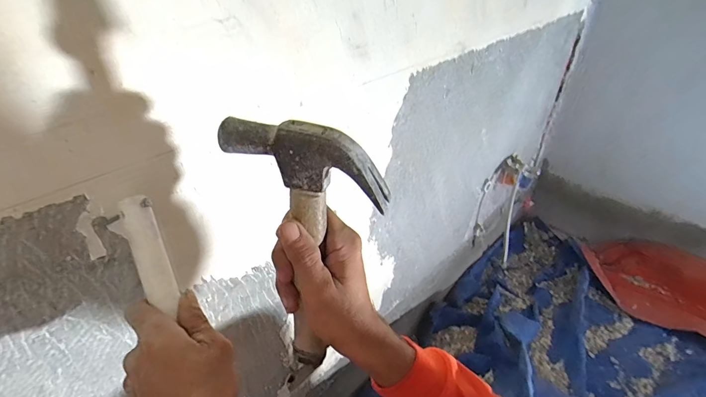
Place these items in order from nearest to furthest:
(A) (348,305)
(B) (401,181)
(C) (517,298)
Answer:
1. (A) (348,305)
2. (B) (401,181)
3. (C) (517,298)

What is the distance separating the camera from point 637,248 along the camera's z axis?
4.698 feet

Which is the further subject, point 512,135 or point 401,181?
point 512,135

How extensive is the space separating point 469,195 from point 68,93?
97.4 cm

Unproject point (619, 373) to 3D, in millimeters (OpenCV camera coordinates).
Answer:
(827, 544, 1118)

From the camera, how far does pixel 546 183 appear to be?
148.6 centimetres

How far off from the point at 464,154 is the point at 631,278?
106.7 centimetres

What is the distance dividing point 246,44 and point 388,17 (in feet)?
0.78

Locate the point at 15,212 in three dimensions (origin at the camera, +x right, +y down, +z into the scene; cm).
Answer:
(-28.3, 1.2, 30.2)

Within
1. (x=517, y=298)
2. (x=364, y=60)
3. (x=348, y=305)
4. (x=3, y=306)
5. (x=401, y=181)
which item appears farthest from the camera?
(x=517, y=298)

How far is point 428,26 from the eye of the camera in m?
0.60

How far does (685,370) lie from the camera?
111.2 centimetres

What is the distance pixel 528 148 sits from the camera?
52.80 inches

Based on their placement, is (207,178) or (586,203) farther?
(586,203)

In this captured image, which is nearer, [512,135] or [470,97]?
[470,97]

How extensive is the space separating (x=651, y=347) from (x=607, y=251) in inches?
16.37

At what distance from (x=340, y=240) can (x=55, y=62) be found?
26.4 cm

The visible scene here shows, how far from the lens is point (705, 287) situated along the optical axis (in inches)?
51.66

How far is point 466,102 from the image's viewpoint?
80.5 centimetres

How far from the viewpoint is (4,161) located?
0.28 meters

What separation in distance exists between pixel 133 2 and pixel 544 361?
1298 mm

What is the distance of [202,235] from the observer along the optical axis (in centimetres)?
44.4

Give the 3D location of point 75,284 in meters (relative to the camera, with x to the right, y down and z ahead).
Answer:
(-0.277, 0.086, 0.360)
